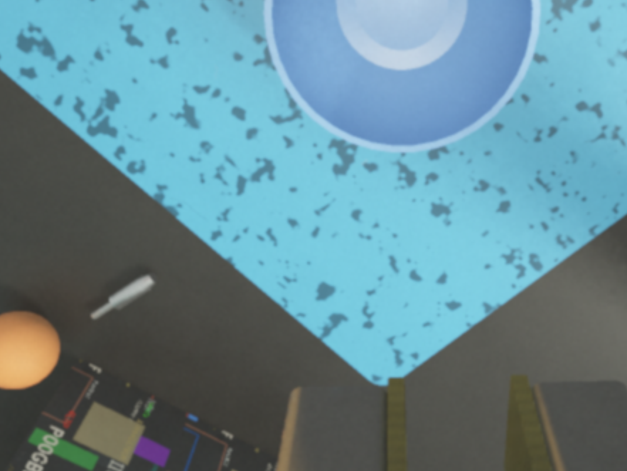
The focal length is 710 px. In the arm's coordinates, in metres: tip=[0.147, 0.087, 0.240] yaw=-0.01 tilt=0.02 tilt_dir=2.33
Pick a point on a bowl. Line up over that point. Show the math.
Bowl: pixel (401, 14)
Where the gripper would land: (415, 9)
Offset right in the image ≈ -0.007 m
Offset up in the image ≈ -0.003 m
Image right, in the arm's axes = (cos(yaw), sin(yaw)) = (cos(-0.01), sin(-0.01)) = (1.000, -0.010)
Image up, in the arm's axes = (-sin(yaw), cos(yaw)) = (0.010, 1.000)
Move = offset right × image right + offset up × image up = -0.007 × (1.000, -0.010) + (-0.003) × (0.010, 1.000) = (-0.007, -0.003) m
Target = tip + move = (0.147, 0.087) + (-0.007, -0.003) = (0.140, 0.084) m
Distance to move = √((-0.007)² + (-0.003)²) = 0.008 m
Already lined up (within 0.02 m)? 0.008 < 0.02, so yes
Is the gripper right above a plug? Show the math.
Plug: pixel (128, 293)
Where the gripper would land: (415, 9)
Offset right in the image ≈ -0.161 m
Offset up in the image ≈ -0.149 m
Image right, in the arm's axes = (cos(yaw), sin(yaw)) = (cos(-0.01), sin(-0.01)) = (1.000, -0.010)
Image up, in the arm's axes = (-sin(yaw), cos(yaw)) = (0.010, 1.000)
Move = offset right × image right + offset up × image up = -0.161 × (1.000, -0.010) + (-0.149) × (0.010, 1.000) = (-0.162, -0.147) m
Target = tip + move = (0.147, 0.087) + (-0.162, -0.147) = (-0.015, -0.060) m
Distance to move = √((-0.162)² + (-0.147)²) = 0.219 m
Lined up (within 0.02 m)? 0.219 ≥ 0.02, so no
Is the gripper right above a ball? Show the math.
Ball: pixel (16, 350)
Where the gripper would land: (415, 9)
Offset right in the image ≈ -0.215 m
Offset up in the image ≈ -0.166 m
Image right, in the arm's axes = (cos(yaw), sin(yaw)) = (cos(-0.01), sin(-0.01)) = (1.000, -0.010)
Image up, in the arm's axes = (-sin(yaw), cos(yaw)) = (0.010, 1.000)
Move = offset right × image right + offset up × image up = -0.215 × (1.000, -0.010) + (-0.166) × (0.010, 1.000) = (-0.217, -0.164) m
Target = tip + move = (0.147, 0.087) + (-0.217, -0.164) = (-0.070, -0.077) m
Distance to move = √((-0.217)² + (-0.164)²) = 0.272 m
Lined up (within 0.02 m)? 0.272 ≥ 0.02, so no
